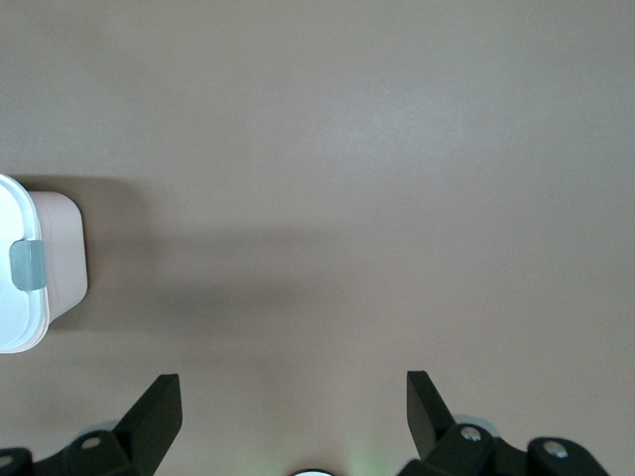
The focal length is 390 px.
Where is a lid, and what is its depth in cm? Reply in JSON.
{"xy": [23, 273], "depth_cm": 49.1}
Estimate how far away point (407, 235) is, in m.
0.62
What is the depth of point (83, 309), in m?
0.67
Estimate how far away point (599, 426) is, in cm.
66.7
